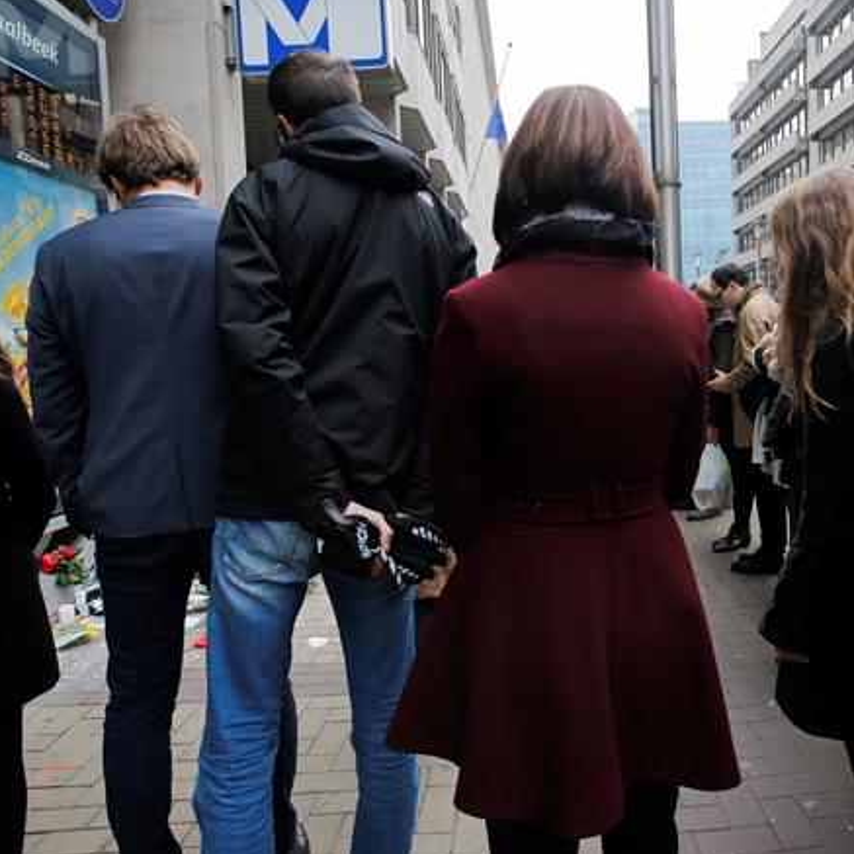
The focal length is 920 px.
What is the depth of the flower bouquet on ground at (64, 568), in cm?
513.7
